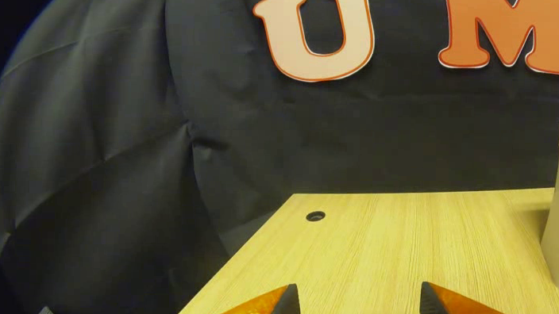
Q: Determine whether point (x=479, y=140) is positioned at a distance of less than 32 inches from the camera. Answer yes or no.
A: yes
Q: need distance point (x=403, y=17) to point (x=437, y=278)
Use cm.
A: 62.4 centimeters
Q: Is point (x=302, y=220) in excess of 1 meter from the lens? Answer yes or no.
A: no
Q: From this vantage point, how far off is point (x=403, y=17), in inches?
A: 17.4 inches
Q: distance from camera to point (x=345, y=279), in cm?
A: 40.9 centimeters
